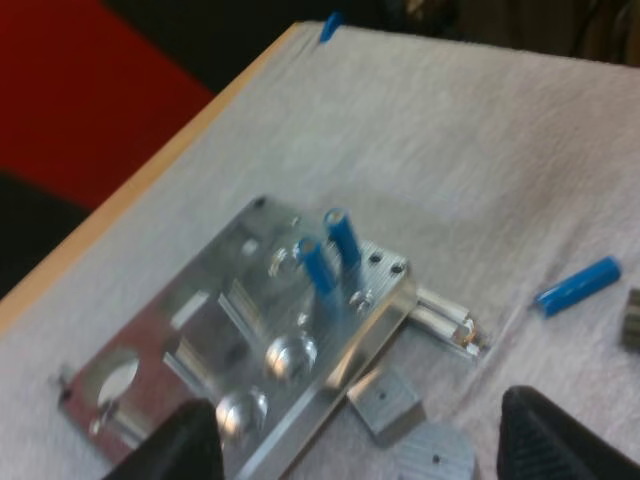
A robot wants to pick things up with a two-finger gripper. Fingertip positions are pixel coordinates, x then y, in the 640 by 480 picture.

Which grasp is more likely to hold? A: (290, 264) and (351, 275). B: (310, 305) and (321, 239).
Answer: A

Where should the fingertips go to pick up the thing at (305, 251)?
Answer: [[297, 262], [342, 279]]

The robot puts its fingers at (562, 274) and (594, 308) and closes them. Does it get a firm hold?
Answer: Yes

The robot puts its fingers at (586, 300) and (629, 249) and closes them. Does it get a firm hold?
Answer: No

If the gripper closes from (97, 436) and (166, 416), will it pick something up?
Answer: Yes

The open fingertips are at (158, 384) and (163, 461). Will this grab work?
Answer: No

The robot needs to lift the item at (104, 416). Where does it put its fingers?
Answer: [[112, 450], [151, 402]]

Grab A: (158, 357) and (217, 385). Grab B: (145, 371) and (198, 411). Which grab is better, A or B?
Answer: A

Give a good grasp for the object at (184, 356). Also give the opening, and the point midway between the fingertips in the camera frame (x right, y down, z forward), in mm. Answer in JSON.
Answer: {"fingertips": [[169, 386], [210, 346]], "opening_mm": 39, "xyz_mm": [-104, 84, 447]}

